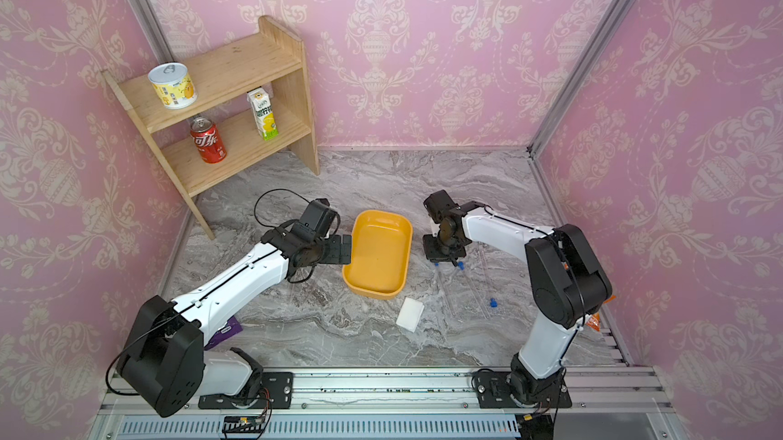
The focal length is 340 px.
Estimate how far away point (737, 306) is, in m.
0.611
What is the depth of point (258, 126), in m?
0.932
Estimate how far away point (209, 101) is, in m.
0.729
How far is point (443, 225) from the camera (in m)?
0.741
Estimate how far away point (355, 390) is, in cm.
76.9
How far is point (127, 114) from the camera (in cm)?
64.1
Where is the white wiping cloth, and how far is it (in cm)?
(411, 311), 86.3 cm
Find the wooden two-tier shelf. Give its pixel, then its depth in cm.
(205, 116), 115.6 cm
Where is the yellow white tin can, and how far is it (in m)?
(173, 82), 0.673 m
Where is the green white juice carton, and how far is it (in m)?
(259, 100), 0.867 m
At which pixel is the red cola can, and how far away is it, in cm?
(204, 132), 82.1 cm
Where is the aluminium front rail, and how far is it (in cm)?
(315, 390), 76.8 cm
